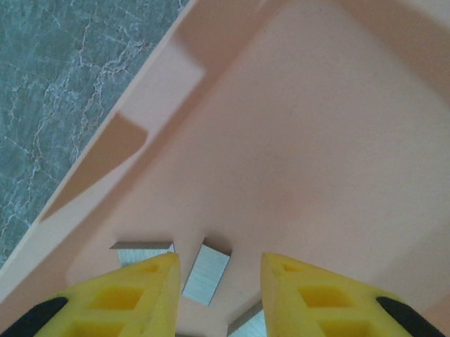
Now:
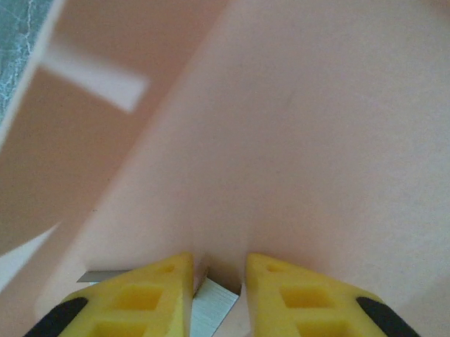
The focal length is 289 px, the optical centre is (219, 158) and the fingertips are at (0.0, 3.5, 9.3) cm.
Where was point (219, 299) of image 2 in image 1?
[216, 261]
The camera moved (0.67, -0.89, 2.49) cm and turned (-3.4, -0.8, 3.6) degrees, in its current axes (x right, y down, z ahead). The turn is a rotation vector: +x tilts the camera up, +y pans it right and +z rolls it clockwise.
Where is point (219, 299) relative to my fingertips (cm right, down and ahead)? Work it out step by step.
Match in image 1: (216, 261)
Lens distortion: small
Without the rotation = (216, 261) rotated by (3.4, 0.8, -3.6) degrees = (226, 242)
Shift in y = 242 - 299 = -57 px
Pixels from centre = 242 - 158 = 84 px
Depth = (focal length * move down - pixels from centre * move ahead) / shift = (289 * (-0.89) - 84 * 2.49) / (-57) = (-257.21 - 209.16) / (-57) = -466.37 / (-57) = 8.2 cm
Right of the camera = (x - centre x) * depth / focal length = (219 - 219) * 8.2 / 289 = 0.0 cm
Down from the camera = (y - centre y) * depth / focal length = (299 - 158) * 8.2 / 289 = 4.0 cm
Offset = (right, down, depth) - fingertips = (0.0, 4.0, 8.2) - (0.0, 3.5, 9.3) = (0.0, 0.5, -1.1) cm
Would the fingertips close on that exact spot? yes
